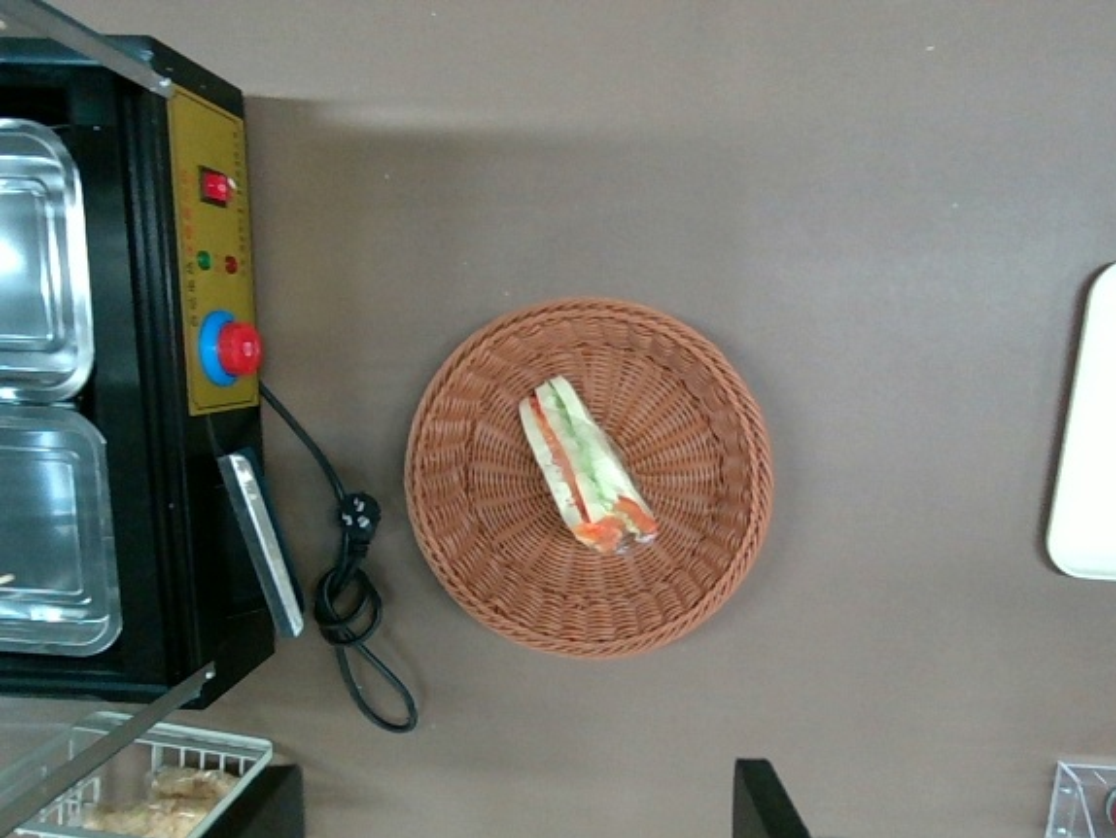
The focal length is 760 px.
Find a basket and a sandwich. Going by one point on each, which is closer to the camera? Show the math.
Basket: pixel (469, 564), depth ≈ 63.6 cm
Sandwich: pixel (584, 463), depth ≈ 55.5 cm
Compare the depths: 55.5 < 63.6
Closer: sandwich
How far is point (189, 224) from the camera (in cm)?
53.6
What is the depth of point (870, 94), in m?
0.59
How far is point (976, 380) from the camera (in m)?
0.62
